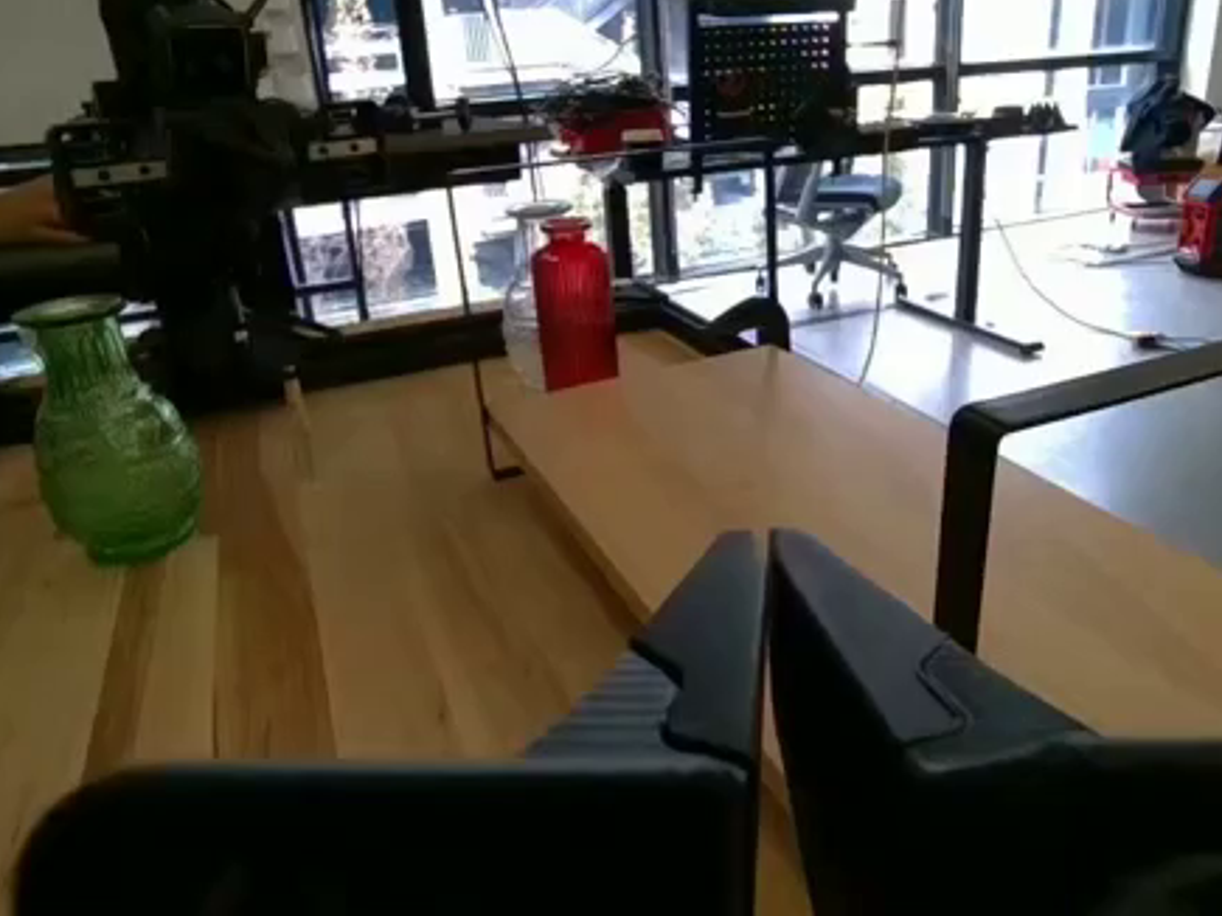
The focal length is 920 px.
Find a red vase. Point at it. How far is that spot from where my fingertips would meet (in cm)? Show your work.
Where the fingertips would meet: pixel (767, 566), depth ≈ 10.9 cm
Red vase: pixel (577, 313), depth ≈ 60.6 cm
Forward = object depth − fingertip depth = 60.6 − 10.9 = 49.7 cm
Right of the fingertips ≈ -7.8 cm
Down from the fingertips ≈ -8.3 cm
Straight-line distance = √(forward² + right² + down²) = √(49.7² + (-7.8)² + (-8.3)²) = 51.0 cm
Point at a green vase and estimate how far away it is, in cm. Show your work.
Location: (113, 439)
Edges: (93, 297), (132, 564)
Size in pixels = √((132 − 93)² + (564 − 297)²) = 270 px
Real size ≈ 14.0 cm
Depth = focal length × real size ÷ size in pixels = 920 × 14.0 ÷ 270 = 47.7 cm
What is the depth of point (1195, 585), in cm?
33.4
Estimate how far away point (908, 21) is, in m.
4.136
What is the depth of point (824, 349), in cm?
338.1
